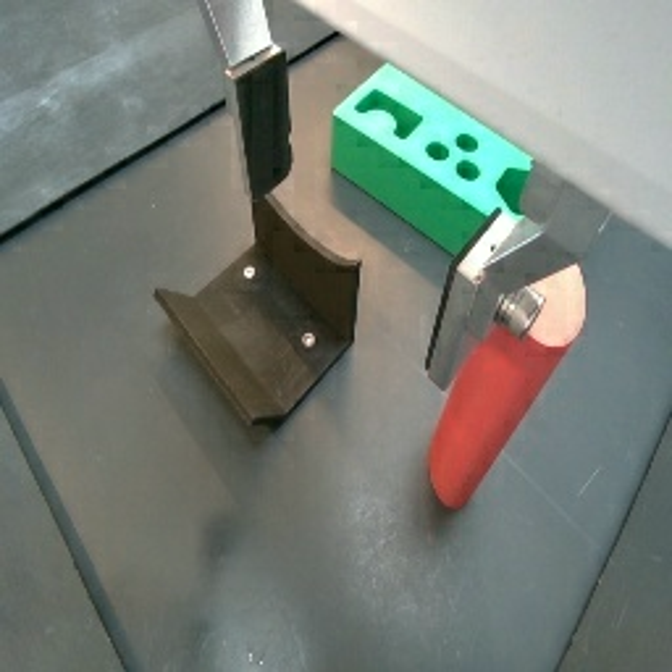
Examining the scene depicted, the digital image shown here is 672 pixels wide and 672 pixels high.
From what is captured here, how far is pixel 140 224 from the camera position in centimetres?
39.9

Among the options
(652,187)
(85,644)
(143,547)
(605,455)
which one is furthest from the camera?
(605,455)

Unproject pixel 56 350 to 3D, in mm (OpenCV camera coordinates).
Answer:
(-223, 9, 334)

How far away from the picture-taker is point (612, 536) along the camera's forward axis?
0.278m

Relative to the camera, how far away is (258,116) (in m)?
0.137

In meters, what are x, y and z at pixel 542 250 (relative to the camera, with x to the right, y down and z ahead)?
(0.050, -0.015, 0.095)

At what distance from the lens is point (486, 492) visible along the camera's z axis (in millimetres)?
290

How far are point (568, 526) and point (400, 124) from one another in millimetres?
315

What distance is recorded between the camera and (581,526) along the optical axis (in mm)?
281

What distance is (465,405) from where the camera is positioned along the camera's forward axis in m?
0.223

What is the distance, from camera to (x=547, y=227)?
0.092m

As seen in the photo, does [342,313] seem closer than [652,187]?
No

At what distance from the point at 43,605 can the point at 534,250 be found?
279 millimetres

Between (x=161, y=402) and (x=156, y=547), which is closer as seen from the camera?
(x=156, y=547)

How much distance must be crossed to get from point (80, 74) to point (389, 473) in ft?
1.736

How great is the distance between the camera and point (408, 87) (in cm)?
42.4

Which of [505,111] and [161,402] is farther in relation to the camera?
[161,402]

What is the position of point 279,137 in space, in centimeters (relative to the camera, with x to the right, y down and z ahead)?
(-1.7, -5.3, 14.6)

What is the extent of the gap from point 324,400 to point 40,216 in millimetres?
322

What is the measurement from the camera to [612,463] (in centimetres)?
30.1

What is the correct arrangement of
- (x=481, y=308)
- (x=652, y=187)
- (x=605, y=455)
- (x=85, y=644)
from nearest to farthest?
(x=652, y=187) → (x=481, y=308) → (x=85, y=644) → (x=605, y=455)

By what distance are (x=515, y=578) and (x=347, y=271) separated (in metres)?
0.189

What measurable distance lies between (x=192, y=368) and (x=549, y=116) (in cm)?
30.3
